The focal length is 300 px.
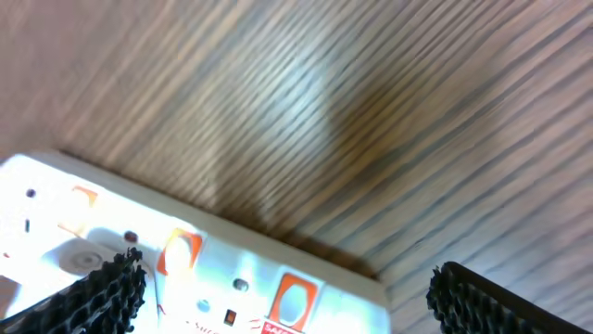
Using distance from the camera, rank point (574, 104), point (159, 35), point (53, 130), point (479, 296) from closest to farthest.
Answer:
point (479, 296), point (574, 104), point (159, 35), point (53, 130)

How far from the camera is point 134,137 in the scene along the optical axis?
150 mm

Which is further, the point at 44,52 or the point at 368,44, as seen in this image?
the point at 44,52

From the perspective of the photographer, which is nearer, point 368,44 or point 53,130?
point 368,44

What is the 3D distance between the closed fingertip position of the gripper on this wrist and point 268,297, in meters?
0.037

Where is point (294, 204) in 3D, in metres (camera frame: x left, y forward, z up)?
(0.000, 0.141, -0.018)

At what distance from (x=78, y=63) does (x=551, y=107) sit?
0.688 ft

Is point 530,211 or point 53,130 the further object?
point 53,130

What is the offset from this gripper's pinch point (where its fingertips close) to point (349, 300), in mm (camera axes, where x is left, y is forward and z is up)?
(-23, 28, -20)

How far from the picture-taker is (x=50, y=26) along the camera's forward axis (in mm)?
147

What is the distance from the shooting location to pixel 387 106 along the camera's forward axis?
0.124 metres

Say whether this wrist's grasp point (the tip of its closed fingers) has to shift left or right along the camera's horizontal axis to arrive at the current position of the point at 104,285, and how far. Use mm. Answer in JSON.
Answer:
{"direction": "left", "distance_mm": 48}

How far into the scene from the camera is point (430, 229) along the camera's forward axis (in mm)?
131

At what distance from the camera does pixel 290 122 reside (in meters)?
0.133

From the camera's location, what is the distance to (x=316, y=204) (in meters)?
0.139

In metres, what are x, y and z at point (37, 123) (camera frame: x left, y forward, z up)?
(0.138, 0.160, 0.023)

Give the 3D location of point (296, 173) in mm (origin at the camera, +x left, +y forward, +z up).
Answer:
(-1, 137, -3)

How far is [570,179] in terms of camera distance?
116mm

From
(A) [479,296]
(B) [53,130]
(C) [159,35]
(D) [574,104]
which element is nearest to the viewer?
(A) [479,296]

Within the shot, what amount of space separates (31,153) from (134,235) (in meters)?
0.071

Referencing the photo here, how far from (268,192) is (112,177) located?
0.265 ft

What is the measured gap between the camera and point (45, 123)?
0.159 metres

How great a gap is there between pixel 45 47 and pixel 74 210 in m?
0.084

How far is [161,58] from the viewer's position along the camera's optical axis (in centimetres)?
13.9

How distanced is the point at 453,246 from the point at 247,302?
0.301ft

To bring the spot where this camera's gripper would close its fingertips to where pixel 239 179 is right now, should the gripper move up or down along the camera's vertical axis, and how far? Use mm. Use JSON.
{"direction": "up", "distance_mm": 28}

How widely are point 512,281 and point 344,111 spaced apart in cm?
10.3
